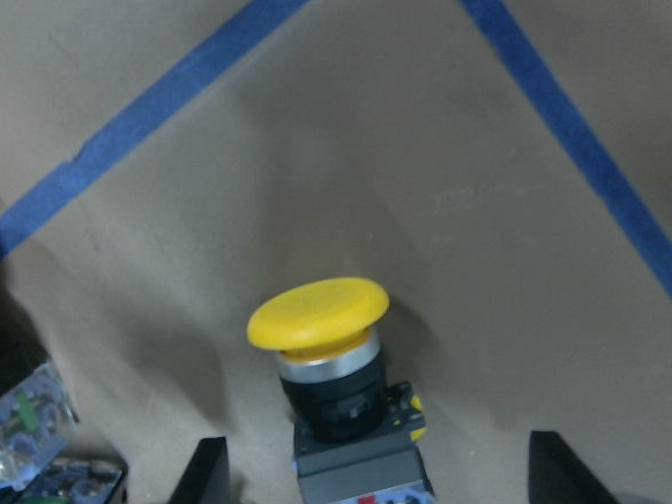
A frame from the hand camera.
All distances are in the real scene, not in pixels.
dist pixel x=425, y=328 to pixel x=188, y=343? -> ~7.4 cm.
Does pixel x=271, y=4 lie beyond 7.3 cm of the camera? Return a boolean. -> True
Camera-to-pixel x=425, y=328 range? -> ~16.9 cm.
